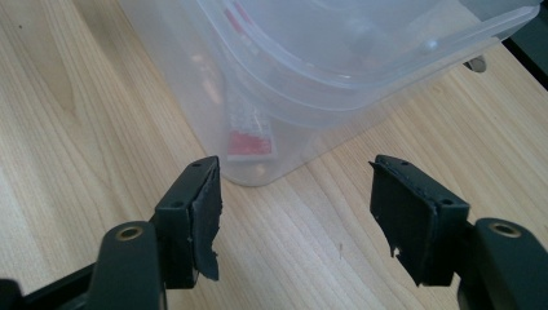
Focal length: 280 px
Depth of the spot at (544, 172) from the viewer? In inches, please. 11.2 in.
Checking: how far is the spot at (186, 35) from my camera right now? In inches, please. 8.4 in.
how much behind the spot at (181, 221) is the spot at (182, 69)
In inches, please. 5.2 in.
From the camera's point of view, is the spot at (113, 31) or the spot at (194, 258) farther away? The spot at (113, 31).
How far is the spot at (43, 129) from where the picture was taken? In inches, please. 6.2 in.
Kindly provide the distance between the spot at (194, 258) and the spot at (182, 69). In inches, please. 6.4 in.
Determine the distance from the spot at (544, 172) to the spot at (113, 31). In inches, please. 16.2 in.
